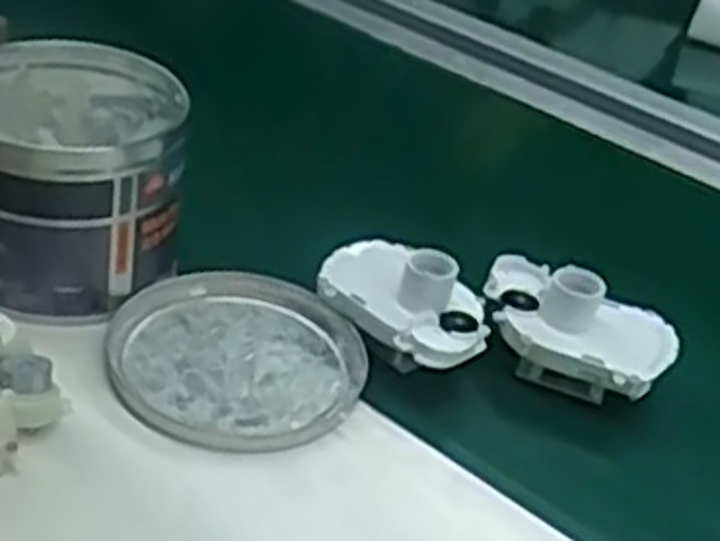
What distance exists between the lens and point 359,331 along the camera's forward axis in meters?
0.578

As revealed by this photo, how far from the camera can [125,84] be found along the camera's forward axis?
2.009ft

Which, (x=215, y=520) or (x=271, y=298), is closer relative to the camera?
(x=215, y=520)

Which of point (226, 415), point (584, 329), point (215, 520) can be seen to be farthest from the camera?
point (584, 329)

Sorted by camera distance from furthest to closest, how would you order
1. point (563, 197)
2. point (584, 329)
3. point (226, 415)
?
point (563, 197), point (584, 329), point (226, 415)

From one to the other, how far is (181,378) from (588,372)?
0.207m

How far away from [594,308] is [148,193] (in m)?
0.236

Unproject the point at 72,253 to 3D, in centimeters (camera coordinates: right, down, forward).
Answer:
(-14.4, -0.9, 54.2)

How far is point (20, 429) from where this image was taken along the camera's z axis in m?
0.477

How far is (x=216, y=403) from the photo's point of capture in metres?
0.527

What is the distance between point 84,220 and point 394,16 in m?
0.608

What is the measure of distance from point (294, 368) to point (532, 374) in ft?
0.425

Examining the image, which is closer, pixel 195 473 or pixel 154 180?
pixel 195 473

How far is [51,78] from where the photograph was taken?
617mm

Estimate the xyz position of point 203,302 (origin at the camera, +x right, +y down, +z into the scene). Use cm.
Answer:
(-8.6, 1.7, 59.3)

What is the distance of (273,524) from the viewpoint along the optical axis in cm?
46.3

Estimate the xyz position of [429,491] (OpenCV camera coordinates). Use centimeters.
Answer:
(3.1, 10.1, 50.1)

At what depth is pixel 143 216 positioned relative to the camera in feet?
1.800

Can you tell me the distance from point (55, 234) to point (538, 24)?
1.249 meters

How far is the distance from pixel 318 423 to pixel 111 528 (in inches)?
4.65

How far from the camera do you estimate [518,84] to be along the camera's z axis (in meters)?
0.929

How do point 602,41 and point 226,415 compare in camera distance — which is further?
point 602,41

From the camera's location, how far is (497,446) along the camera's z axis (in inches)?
25.39
